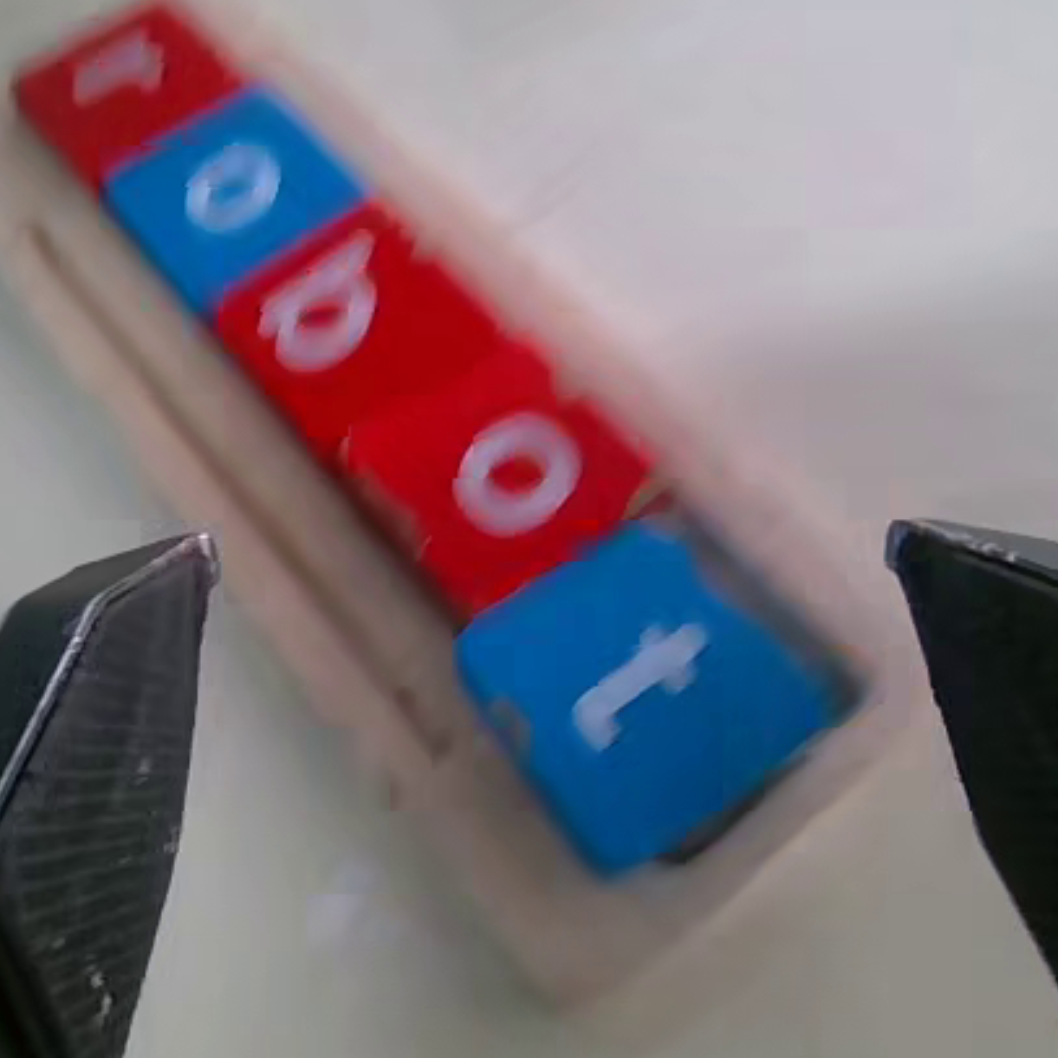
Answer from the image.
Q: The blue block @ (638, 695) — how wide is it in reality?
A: 0.03 m
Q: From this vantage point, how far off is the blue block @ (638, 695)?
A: 0.11 m
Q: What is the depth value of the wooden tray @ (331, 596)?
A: 0.13 m
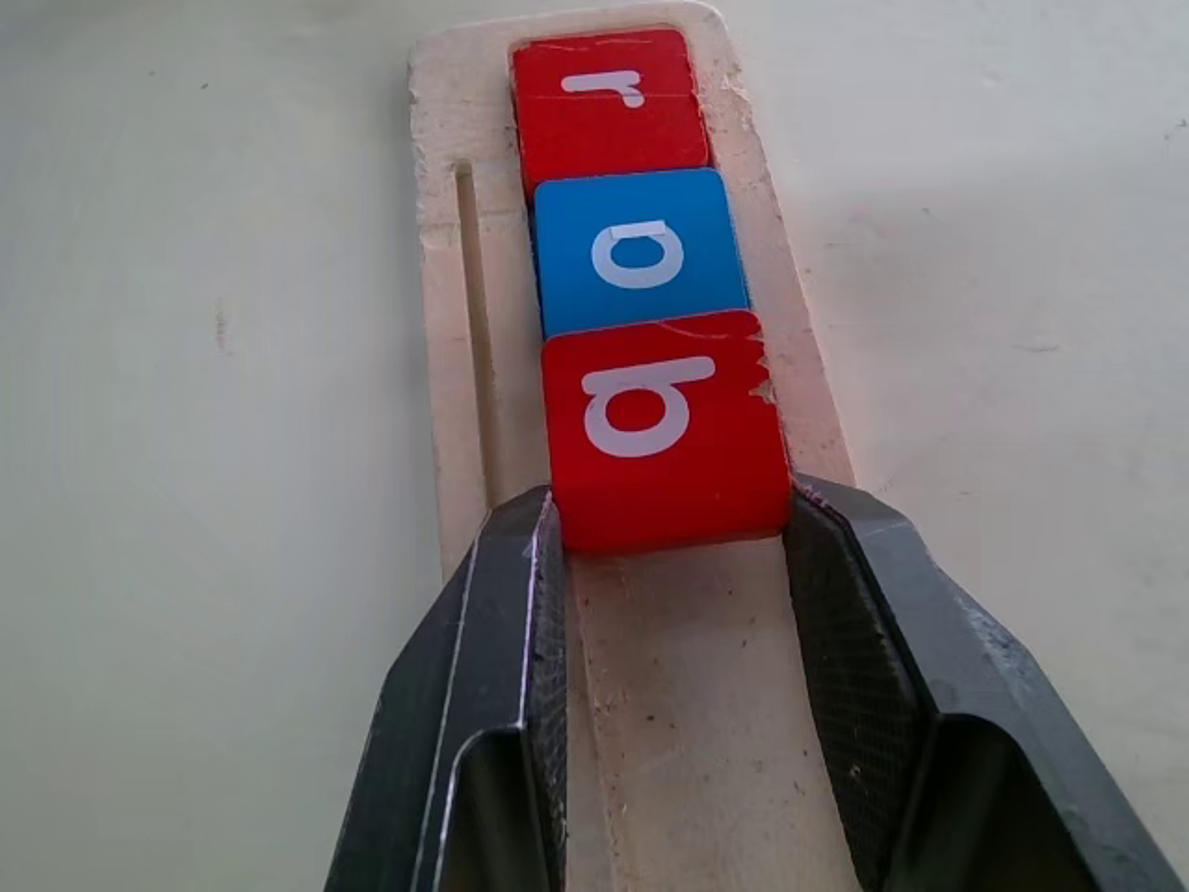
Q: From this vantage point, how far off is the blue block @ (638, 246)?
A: 0.11 m
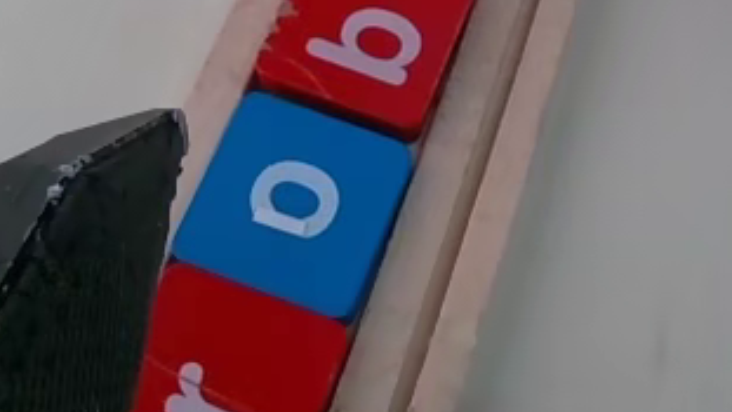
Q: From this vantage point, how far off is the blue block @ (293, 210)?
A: 0.15 m
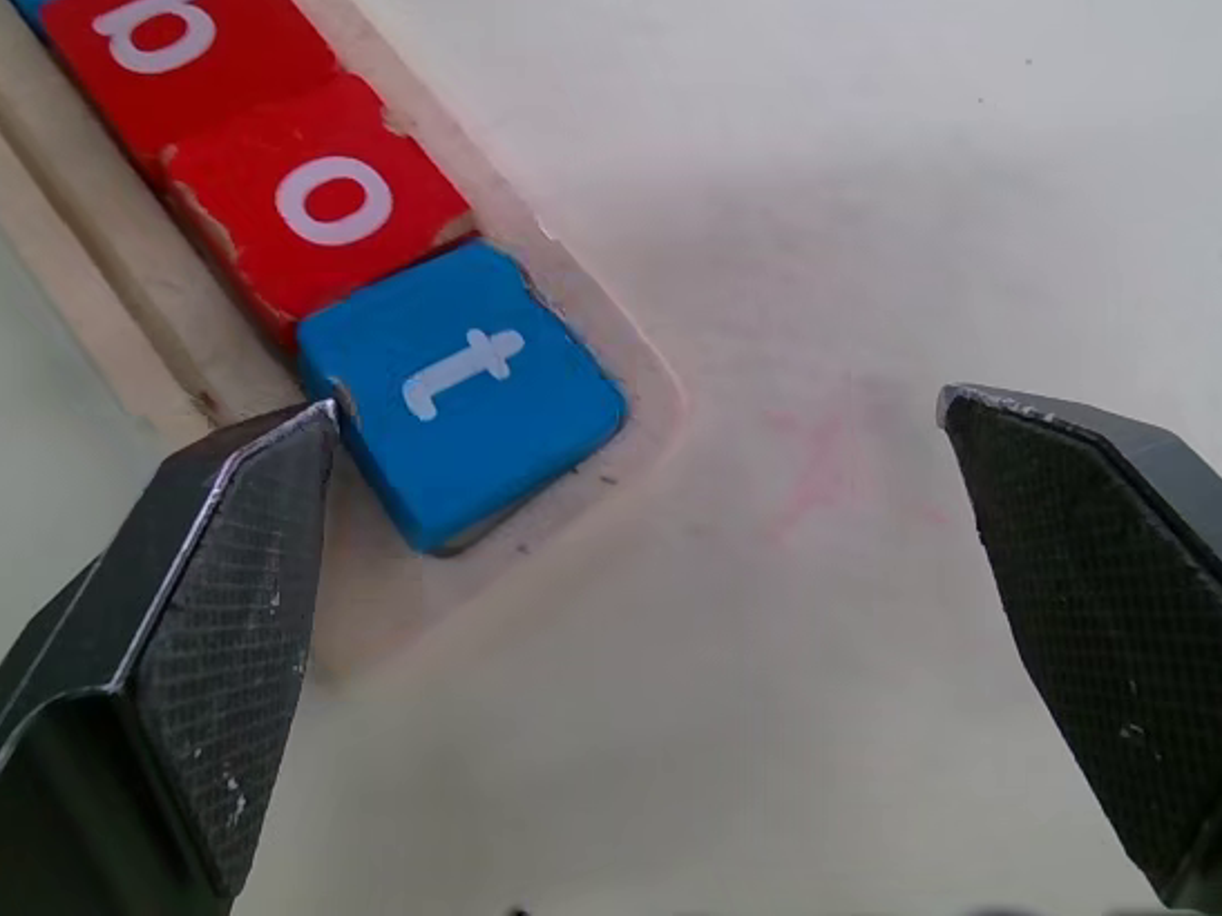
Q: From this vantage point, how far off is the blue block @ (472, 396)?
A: 0.10 m
